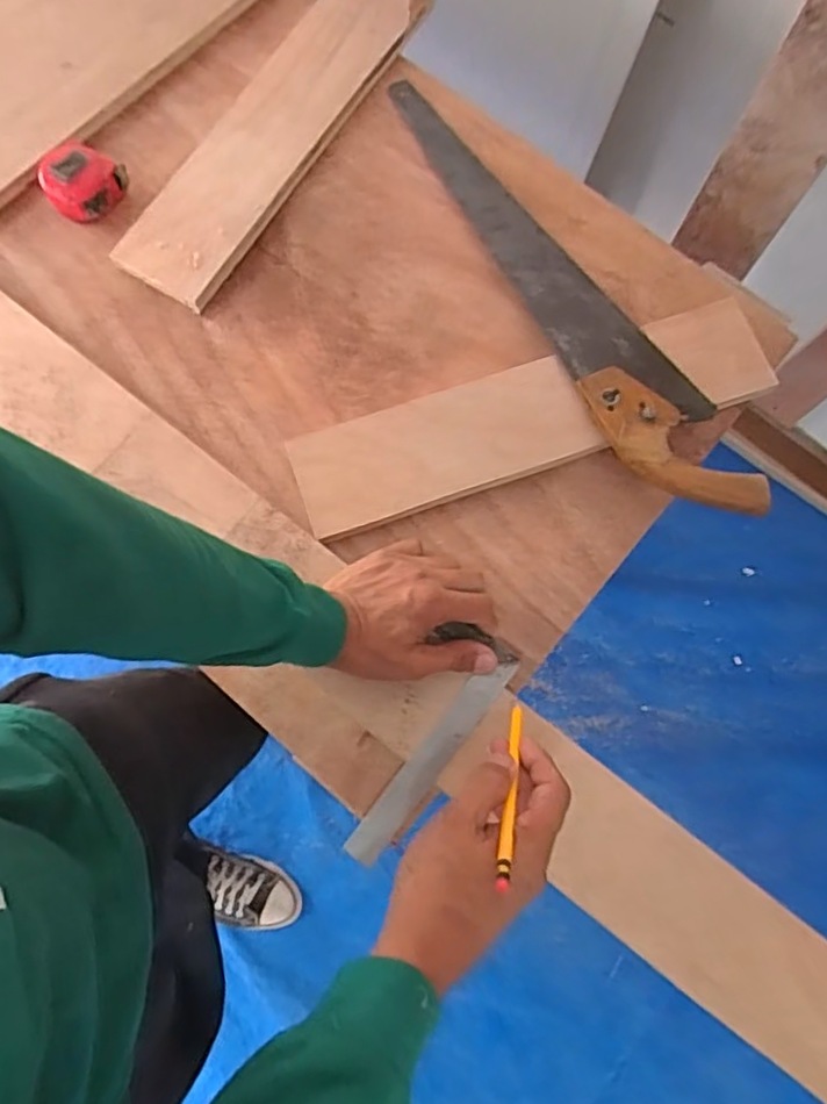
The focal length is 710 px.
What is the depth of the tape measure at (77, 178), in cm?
67.3
